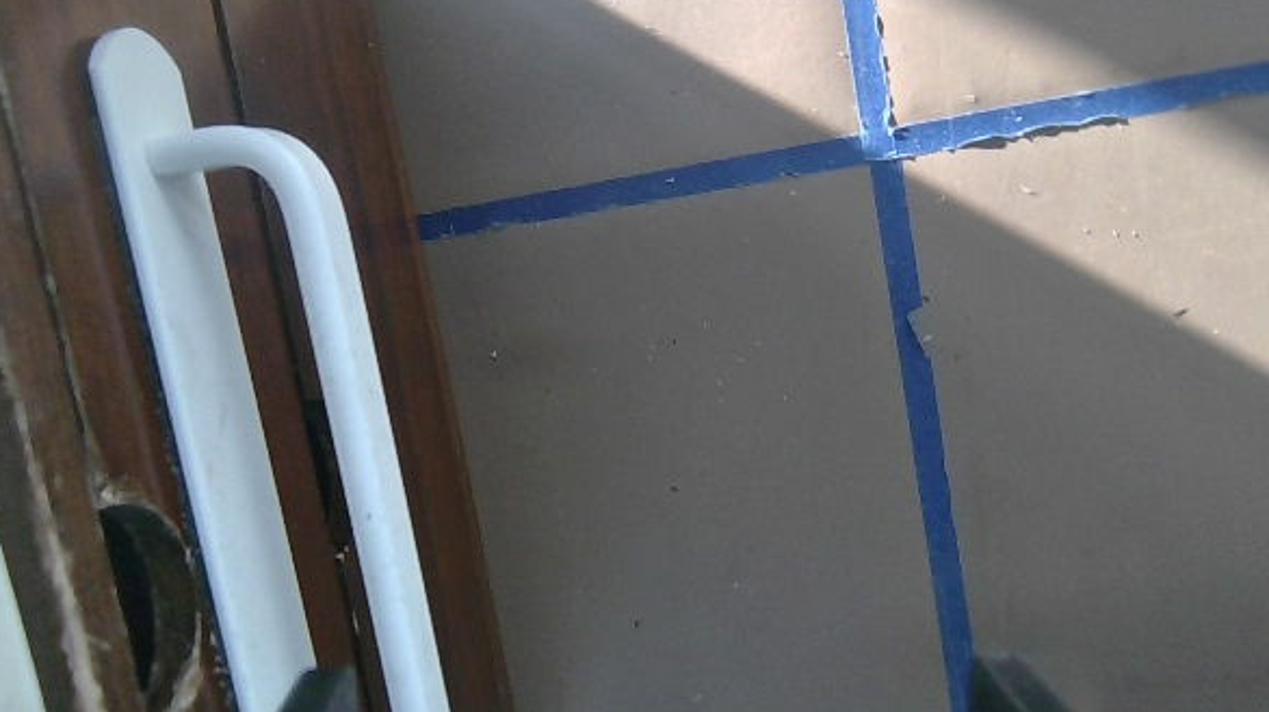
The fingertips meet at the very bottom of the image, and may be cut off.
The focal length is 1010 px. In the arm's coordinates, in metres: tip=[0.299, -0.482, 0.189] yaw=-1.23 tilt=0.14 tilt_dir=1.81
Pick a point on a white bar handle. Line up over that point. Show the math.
White bar handle: at (159, 154)
Spot straight below the gripper: (695, 435)
Offset right in the image ≈ -0.092 m
Offset up in the image ≈ 0.088 m
Image right, in the arm's axes = (cos(yaw), sin(yaw)) = (cos(-1.23), sin(-1.23)) = (0.334, -0.942)
Image up, in the arm's axes = (-sin(yaw), cos(yaw)) = (0.942, 0.334)
Move = offset right × image right + offset up × image up = -0.092 × (0.334, -0.942) + 0.088 × (0.942, 0.334) = (0.052, 0.116) m
New position = tip + move = (0.299, -0.482) + (0.052, 0.116) = (0.351, -0.366) m
Distance to move = √(0.052² + 0.116²) = 0.127 m
Lined up before moving (within 0.02 m)? 0.127 ≥ 0.02, so no
